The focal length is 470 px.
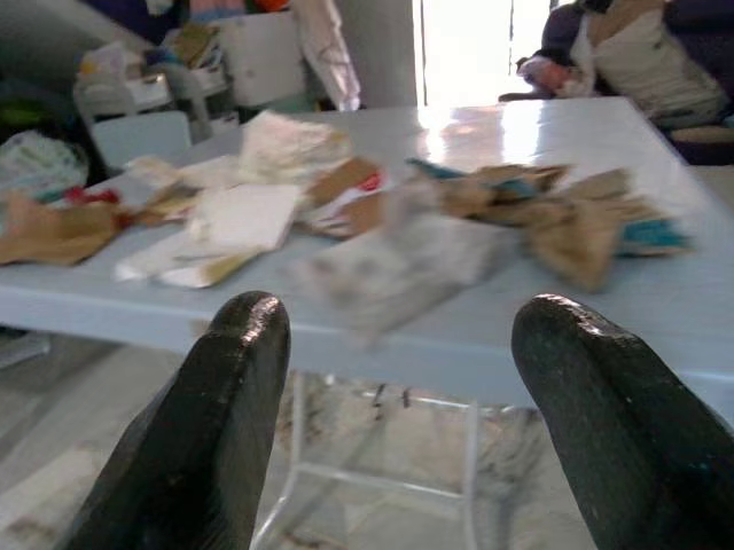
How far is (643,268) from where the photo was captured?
0.322 m

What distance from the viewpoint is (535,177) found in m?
0.423

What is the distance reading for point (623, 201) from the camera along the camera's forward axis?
0.364 m

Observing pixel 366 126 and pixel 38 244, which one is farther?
pixel 366 126

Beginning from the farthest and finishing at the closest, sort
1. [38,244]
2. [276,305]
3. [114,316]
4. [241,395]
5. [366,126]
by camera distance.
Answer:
1. [366,126]
2. [38,244]
3. [114,316]
4. [276,305]
5. [241,395]

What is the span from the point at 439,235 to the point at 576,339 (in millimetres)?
300

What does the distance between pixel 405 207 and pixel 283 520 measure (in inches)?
33.04

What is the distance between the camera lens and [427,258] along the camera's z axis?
0.365 m

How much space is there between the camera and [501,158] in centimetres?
59.4

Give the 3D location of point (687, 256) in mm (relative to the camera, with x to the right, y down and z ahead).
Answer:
(229, -12, 331)

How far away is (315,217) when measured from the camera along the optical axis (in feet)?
1.516

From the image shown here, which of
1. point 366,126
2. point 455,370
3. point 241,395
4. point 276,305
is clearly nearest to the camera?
point 241,395

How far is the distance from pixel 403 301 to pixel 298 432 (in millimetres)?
688

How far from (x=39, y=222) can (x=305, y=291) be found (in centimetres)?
31.9

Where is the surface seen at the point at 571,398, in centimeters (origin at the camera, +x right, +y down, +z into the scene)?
(3.5, 2.2, 8.0)

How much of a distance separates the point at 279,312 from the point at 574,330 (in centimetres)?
5.8

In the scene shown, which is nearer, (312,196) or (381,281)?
(381,281)

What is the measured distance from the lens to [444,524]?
0.923m

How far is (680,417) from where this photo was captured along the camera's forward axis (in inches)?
2.41

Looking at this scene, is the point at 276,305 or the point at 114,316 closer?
the point at 276,305

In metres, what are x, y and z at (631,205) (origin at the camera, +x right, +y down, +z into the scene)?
(0.204, -0.052, 0.358)

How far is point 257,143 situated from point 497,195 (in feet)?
0.959

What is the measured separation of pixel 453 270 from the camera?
1.130 ft
